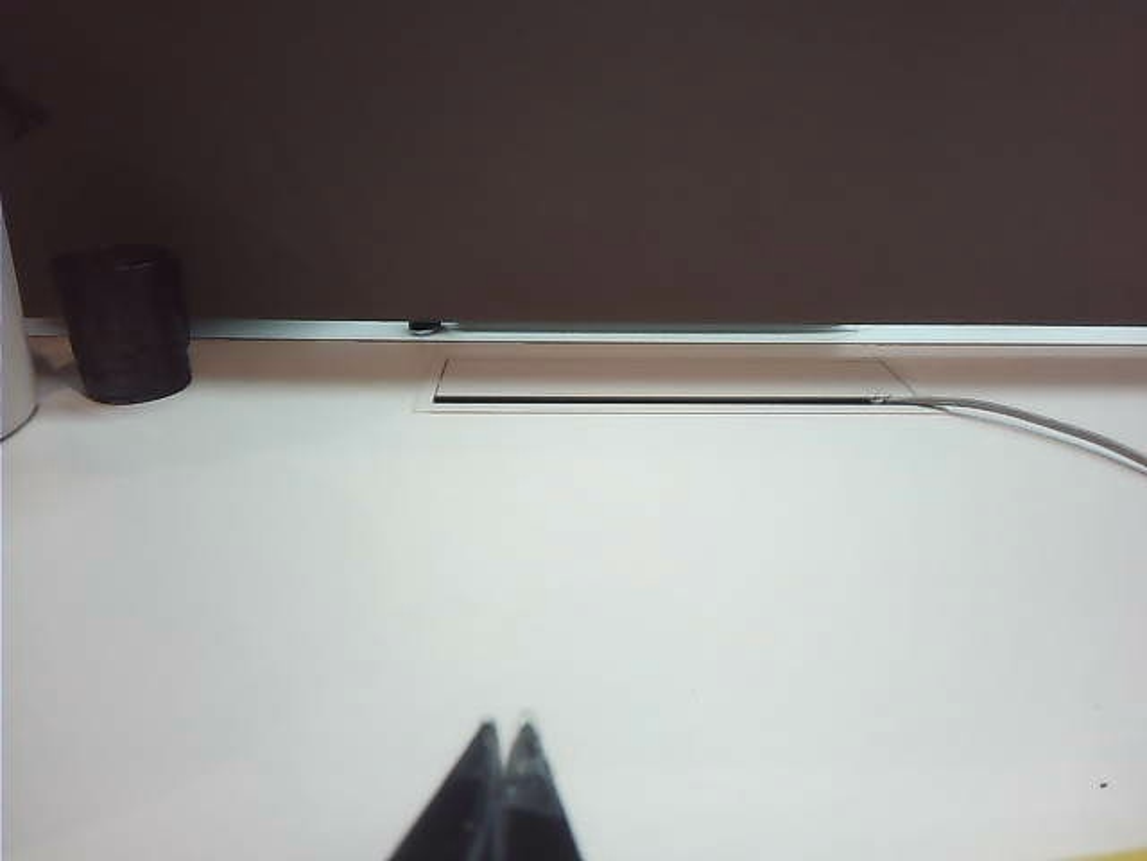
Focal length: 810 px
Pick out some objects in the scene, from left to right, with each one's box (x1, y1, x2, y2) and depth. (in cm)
- white cylindrical container: [0, 208, 36, 438]; 54.7 cm
- black cup: [52, 246, 192, 404]; 58.0 cm
- gray cable: [875, 396, 1147, 472]; 55.7 cm

